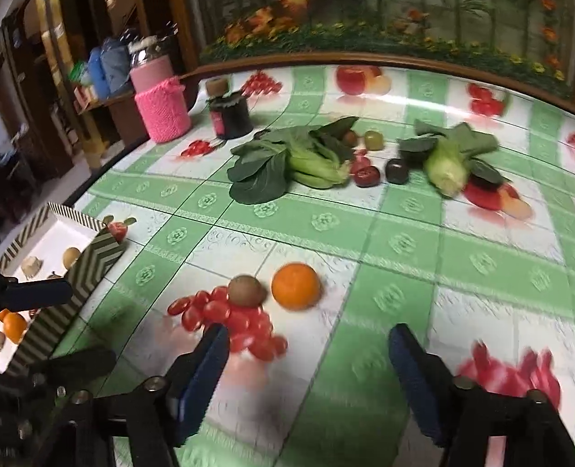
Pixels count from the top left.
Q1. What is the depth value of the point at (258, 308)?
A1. I'd say 18 cm.

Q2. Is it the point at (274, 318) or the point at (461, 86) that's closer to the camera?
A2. The point at (274, 318) is closer to the camera.

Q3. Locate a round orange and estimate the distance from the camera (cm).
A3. (295, 284), 17 cm

